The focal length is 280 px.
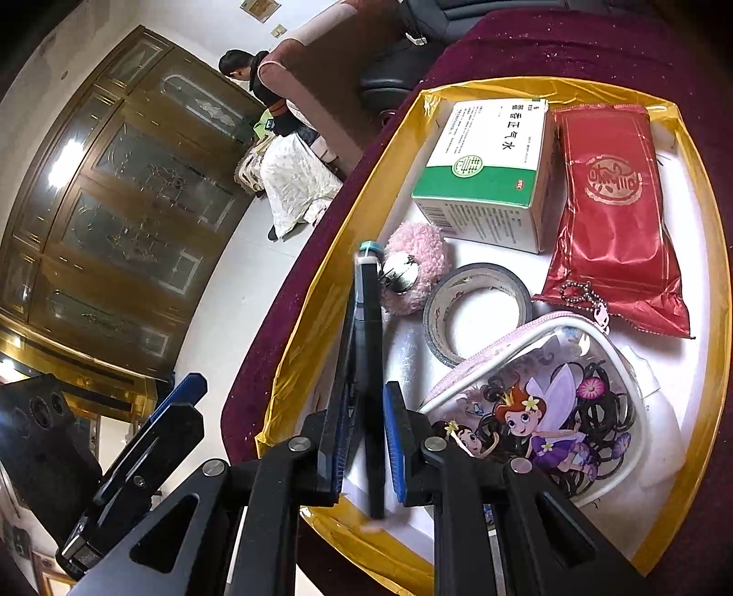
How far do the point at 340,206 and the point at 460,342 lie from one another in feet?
0.591

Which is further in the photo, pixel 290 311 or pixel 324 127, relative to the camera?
pixel 324 127

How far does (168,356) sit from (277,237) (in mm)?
1851

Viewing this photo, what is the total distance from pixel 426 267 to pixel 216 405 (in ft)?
6.529

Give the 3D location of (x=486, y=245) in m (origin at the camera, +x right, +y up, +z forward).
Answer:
(0.074, 0.042, 0.152)

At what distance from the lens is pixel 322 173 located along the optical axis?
1437mm

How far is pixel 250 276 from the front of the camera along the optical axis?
6.421 ft

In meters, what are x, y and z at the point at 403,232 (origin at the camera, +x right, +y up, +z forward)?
(0.024, 0.049, 0.159)

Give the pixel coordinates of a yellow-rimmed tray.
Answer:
[706, 193]

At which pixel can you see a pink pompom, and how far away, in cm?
(417,271), 14.7 cm

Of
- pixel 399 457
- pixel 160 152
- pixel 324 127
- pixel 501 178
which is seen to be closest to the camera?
pixel 399 457

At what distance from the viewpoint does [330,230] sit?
249 millimetres

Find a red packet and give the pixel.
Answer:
(609, 206)

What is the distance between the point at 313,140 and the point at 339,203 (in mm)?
1354

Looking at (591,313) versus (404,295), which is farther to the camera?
(404,295)

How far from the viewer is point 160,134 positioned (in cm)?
168.9

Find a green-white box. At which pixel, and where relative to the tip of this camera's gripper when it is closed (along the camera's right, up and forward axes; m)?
(486, 170), offset (0.062, 0.111, -0.010)

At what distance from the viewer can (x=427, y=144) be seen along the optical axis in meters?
0.201

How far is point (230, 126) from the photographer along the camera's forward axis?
7.091 feet

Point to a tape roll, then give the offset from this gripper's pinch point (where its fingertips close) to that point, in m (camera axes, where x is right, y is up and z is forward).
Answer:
[477, 317], offset (0.060, 0.036, 0.012)

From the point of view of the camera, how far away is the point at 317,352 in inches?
7.04

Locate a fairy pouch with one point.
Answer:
[541, 413]

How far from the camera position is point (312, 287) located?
0.556 feet
